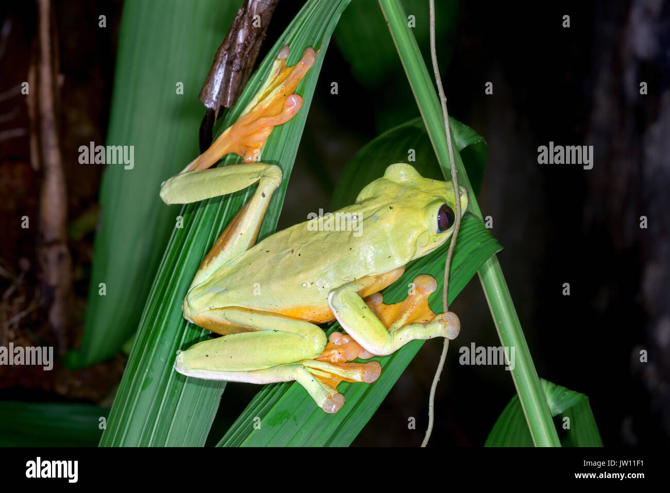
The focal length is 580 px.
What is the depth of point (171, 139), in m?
0.14
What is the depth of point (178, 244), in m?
0.13
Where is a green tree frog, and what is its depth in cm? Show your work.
Location: (307, 264)
Edge pixels: (278, 55), (339, 408)
Size in pixels = √((339 - 278)² + (408 - 55)²) = 358 px
Physical size ≈ 7.7 cm
Distance = focal length × physical size / size in pixels = 580 × 7.7 / 358 = 12.5 cm
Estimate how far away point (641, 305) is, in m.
0.17
